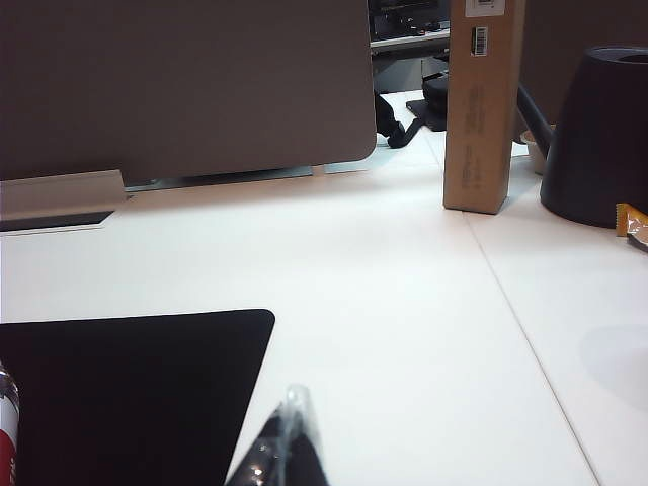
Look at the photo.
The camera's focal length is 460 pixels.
Input: The bottle @ (x=6, y=424): offset from the fingertips, in the hand frame? [mm] Reply in plain English.
Output: Approximately 203 mm to the left, 174 mm down and 125 mm forward.
